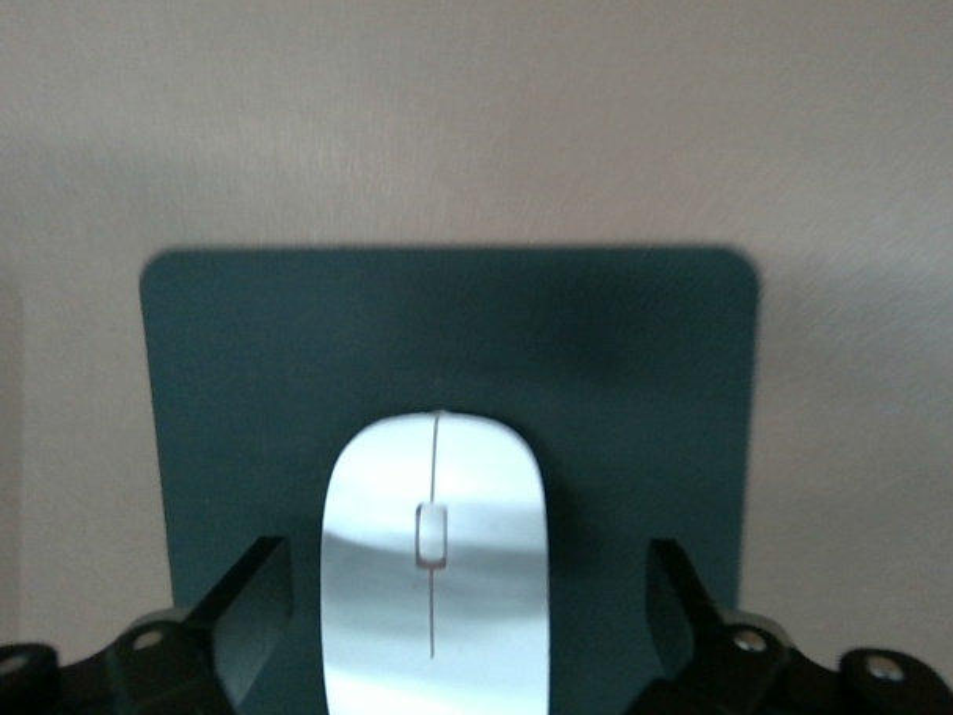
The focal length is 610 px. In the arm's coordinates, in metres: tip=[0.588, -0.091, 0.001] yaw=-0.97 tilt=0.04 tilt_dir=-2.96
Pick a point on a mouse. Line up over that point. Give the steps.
Mouse: at (434, 522)
Going straight down, the gripper lands at: (469, 574)
Offset right in the image ≈ -0.006 m
Offset up in the image ≈ 0.023 m
Image right, in the arm's axes = (cos(yaw), sin(yaw)) = (cos(-0.97), sin(-0.97)) = (0.565, -0.825)
Image up, in the arm's axes = (-sin(yaw), cos(yaw)) = (0.825, 0.565)
Move = offset right × image right + offset up × image up = -0.006 × (0.565, -0.825) + 0.023 × (0.825, 0.565) = (0.016, 0.018) m
Target = tip + move = (0.588, -0.091) + (0.016, 0.018) = (0.604, -0.073) m
Distance to move = √(0.016² + 0.018²) = 0.024 m
Lined up before moving (within 0.02 m)? 0.024 ≥ 0.02, so no
